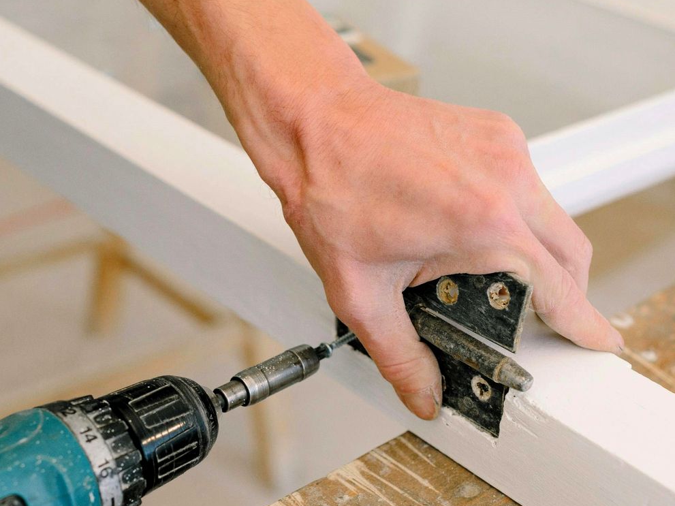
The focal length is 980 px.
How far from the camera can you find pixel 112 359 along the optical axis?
1655mm

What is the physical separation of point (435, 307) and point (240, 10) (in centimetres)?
22

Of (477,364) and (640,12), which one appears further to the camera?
(640,12)

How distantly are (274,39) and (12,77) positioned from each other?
0.31 metres

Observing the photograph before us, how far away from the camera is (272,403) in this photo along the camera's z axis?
1.71 m

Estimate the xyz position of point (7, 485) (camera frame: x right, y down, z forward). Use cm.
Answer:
(-16, 11, 47)

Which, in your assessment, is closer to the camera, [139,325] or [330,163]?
[330,163]

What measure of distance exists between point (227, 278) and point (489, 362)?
248 millimetres

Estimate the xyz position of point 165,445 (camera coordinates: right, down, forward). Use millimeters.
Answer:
(-94, 105, 529)

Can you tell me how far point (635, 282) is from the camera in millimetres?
2430

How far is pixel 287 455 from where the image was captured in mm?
1798

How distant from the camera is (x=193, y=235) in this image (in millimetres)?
732

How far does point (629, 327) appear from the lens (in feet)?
2.37

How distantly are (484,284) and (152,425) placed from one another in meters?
0.20

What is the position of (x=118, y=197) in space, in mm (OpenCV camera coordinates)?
(-175, -44, 781)

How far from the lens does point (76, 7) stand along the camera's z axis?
1.07m

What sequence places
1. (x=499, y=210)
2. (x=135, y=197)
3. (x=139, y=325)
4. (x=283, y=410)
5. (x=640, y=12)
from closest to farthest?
(x=499, y=210) < (x=135, y=197) < (x=640, y=12) < (x=283, y=410) < (x=139, y=325)

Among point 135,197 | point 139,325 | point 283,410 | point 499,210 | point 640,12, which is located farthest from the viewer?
point 139,325

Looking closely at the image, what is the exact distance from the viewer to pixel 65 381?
157 centimetres

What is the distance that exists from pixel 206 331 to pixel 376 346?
3.65 ft

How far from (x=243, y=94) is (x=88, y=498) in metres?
0.25

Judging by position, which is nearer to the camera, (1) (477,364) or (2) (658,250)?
(1) (477,364)

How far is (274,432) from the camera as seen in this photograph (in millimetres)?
1766
